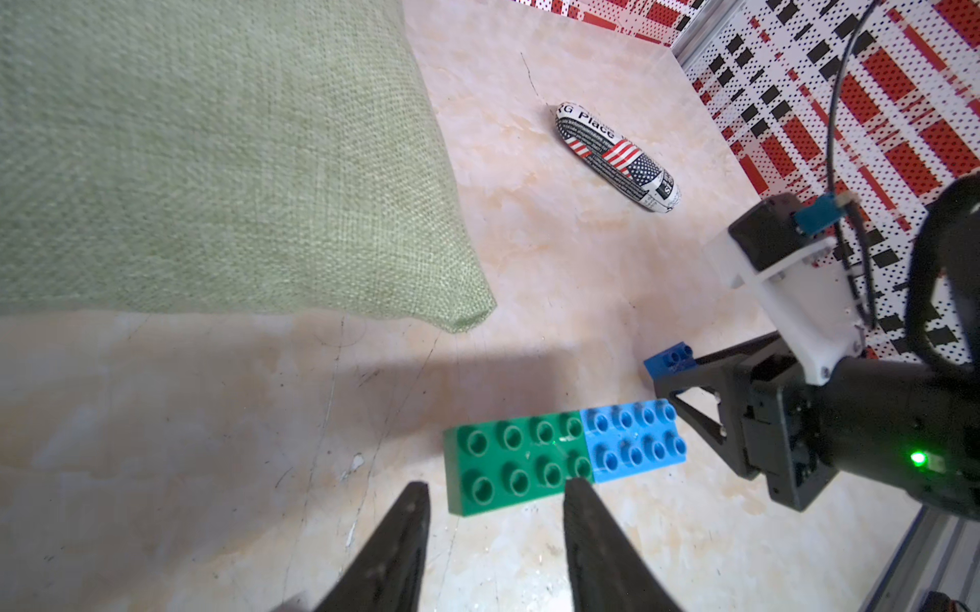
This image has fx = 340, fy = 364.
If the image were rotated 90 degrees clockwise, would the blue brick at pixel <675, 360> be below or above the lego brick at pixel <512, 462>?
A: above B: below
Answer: B
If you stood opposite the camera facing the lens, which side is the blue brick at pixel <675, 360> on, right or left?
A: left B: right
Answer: A
